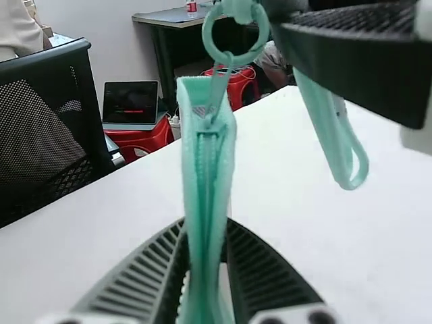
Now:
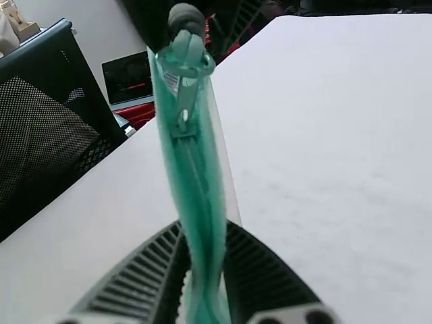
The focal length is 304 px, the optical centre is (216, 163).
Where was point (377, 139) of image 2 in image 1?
[377, 263]
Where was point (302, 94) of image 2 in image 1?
[306, 195]
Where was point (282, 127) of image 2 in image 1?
[283, 226]
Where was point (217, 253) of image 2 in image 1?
moved
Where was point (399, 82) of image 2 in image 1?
[400, 207]
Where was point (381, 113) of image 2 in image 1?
[381, 235]
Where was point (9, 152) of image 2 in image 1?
out of view
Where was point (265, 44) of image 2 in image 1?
[276, 137]
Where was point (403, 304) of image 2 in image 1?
out of view
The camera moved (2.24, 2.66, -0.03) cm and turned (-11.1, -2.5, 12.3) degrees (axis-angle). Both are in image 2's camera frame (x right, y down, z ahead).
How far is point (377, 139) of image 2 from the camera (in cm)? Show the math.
Same point in image 1: (377, 263)
Lens distortion: small
Without the rotation = (377, 263) rotated by (11.1, 2.5, -12.3) degrees = (400, 166)
Disparity in y = 166 - 139 = 27 px
Pixels from centre = 166 - 163 = 3 px
Depth = (focal length × move down - pixels from centre × move ahead) / disparity = (304 × 2.66 - 3 × (-0.03)) / 27 = (808.64 - (-0.09)) / 27 = 808.73 / 27 = 30.0 cm
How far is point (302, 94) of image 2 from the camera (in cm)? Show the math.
Same point in image 1: (306, 195)
Lens distortion: small
Without the rotation = (306, 195) rotated by (11.1, 2.5, -12.3) degrees = (320, 115)
Disparity in y = 115 - 94 = 21 px
Pixels from centre = 115 - 163 = -48 px
Depth = (focal length × move down - pixels from centre × move ahead) / disparity = (304 × 2.66 - (-48) × (-0.03)) / 21 = (808.64 - 1.44) / 21 = 807.2 / 21 = 38.4 cm
